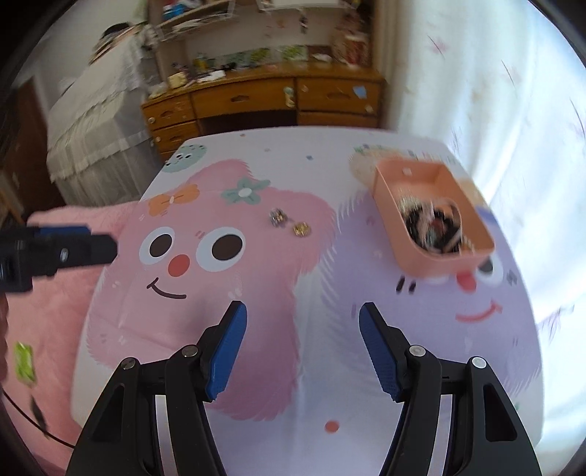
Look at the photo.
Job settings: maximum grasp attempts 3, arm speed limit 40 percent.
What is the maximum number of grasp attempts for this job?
The maximum is 3 grasp attempts.
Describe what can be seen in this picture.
A black gripper reaches over a table with a colorful cartoon-face design, where two tiny items lie near a pinkish-orange bin holding dark objects, with a wooden dresser and white curtains behind.
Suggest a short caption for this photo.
Robot gripper above a cartoon-patterned table
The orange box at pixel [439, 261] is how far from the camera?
It's roughly 0.217 m from the lens.
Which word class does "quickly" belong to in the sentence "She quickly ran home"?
"Quickly" is an adverb.
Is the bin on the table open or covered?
The bin is open at the top.
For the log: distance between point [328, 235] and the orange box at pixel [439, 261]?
I get 0.142 m.
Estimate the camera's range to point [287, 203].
0.327 m or so.
